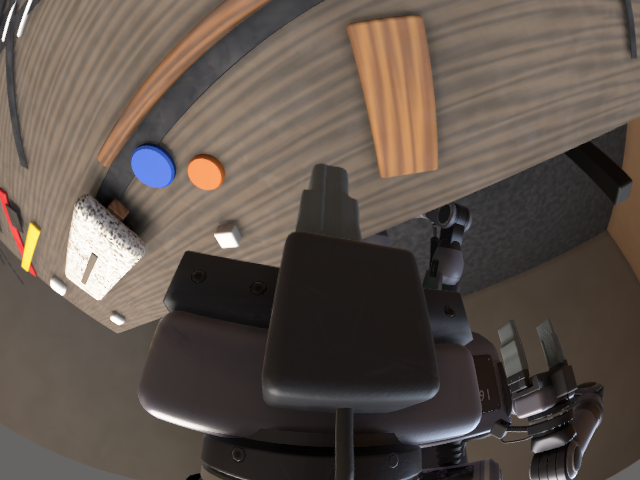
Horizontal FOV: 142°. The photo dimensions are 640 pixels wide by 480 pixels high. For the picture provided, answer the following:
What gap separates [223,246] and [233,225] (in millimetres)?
48

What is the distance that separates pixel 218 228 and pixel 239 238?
0.146ft

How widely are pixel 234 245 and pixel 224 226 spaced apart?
0.132 ft

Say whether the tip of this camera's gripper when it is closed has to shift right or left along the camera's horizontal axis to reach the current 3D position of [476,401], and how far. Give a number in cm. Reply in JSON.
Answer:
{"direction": "right", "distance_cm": 4.0}

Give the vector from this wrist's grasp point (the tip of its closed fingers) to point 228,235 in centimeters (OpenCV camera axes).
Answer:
(-16.9, 2.6, 29.1)

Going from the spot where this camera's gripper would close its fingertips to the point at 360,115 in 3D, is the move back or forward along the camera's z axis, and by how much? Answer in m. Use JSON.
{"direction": "forward", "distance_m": 0.156}

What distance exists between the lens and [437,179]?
14.62 inches

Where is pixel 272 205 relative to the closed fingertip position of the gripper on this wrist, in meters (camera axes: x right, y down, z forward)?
(-0.084, -0.025, 0.274)

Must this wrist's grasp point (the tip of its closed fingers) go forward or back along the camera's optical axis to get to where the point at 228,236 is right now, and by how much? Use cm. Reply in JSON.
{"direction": "forward", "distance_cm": 29.3}

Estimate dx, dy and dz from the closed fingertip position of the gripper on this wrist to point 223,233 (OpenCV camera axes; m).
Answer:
(-0.179, 0.022, 0.290)

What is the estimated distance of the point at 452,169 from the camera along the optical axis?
35.5 centimetres

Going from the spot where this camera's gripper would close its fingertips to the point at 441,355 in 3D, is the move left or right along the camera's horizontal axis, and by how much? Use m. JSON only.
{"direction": "right", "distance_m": 0.031}

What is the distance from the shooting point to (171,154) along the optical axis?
35.6 centimetres

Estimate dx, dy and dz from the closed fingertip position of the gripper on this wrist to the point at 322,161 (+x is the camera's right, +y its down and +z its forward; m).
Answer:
(0.000, -0.081, 0.210)

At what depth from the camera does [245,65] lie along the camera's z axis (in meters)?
0.26

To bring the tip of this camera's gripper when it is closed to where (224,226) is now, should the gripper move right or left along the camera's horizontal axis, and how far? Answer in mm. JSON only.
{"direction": "left", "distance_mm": 181}

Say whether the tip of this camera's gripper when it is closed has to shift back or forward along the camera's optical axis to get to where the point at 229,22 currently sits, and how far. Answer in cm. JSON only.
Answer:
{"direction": "forward", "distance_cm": 4.4}

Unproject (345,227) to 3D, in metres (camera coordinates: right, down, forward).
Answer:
(0.011, -0.005, 0.108)

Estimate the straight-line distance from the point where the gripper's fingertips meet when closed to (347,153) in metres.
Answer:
0.22

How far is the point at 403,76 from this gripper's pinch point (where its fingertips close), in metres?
0.21
